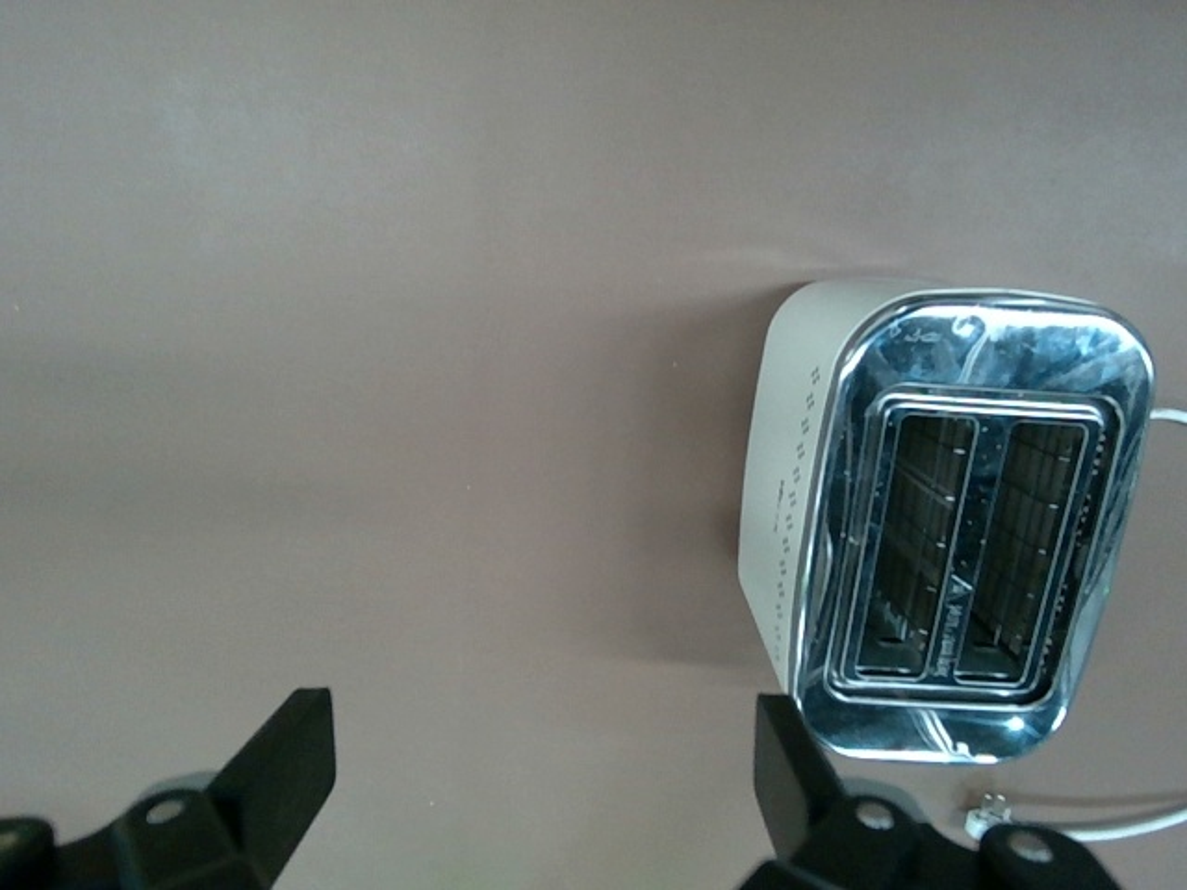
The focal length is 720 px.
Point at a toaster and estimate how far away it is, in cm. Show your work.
Location: (946, 449)
Edge pixels: (902, 758), (968, 290)
Size in the image = sqrt((968 - 902)^2 + (758 - 290)^2) = 473 px
True size: about 24.0 cm
Depth = focal length * true size / size in the image = 720 * 24.0 / 473 = 36.5 cm
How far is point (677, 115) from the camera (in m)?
0.46
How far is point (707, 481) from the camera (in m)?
0.53
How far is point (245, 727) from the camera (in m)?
0.59
